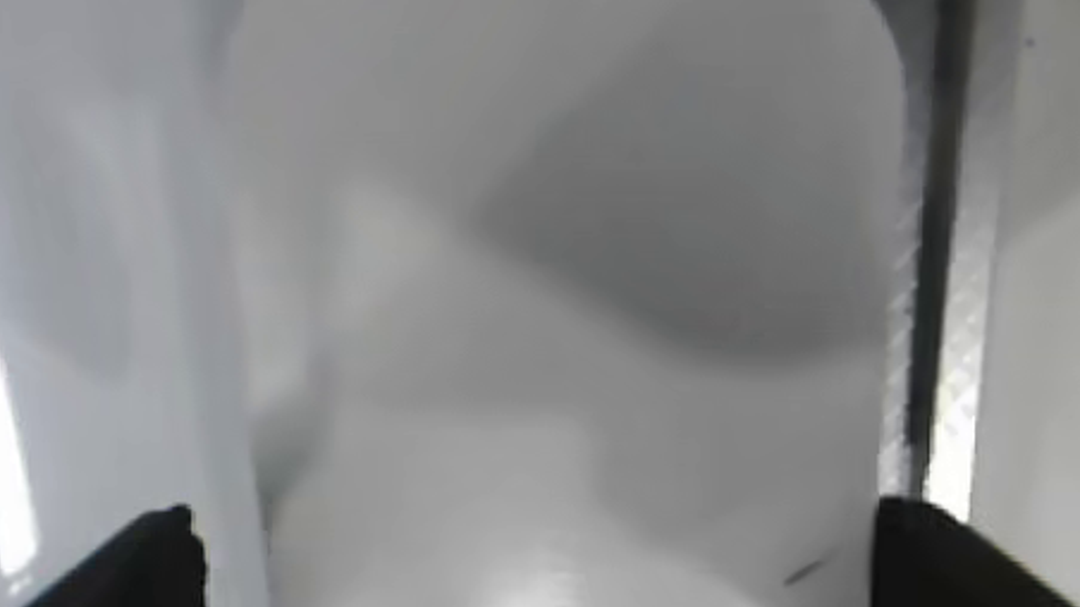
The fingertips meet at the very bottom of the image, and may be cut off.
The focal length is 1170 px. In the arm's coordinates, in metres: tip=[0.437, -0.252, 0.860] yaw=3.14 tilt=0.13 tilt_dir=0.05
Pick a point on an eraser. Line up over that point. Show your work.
Eraser: at (574, 452)
Going straight down, the gripper lands at: (530, 573)
Gap right in the image ≈ 0.005 m
Gap up in the image ≈ 0.014 m
Image right, in the arm's axes = (cos(yaw), sin(yaw)) = (cos(3.14), sin(3.14)) = (-1.000, 0.002)
Image up, in the arm's axes = (-sin(yaw), cos(yaw)) = (-0.002, -1.000)
Move = gap right × image right + gap up × image up = 0.005 × (-1.000, 0.002) + 0.014 × (-0.002, -1.000) = (-0.005, -0.014) m
Target = tip + move = (0.437, -0.252) + (-0.005, -0.014) = (0.432, -0.266) m
Length of the move = √((-0.005)² + (-0.014)²) = 0.015 m
Lined up before the move (within 0.02 m)? 0.015 < 0.02, so yes
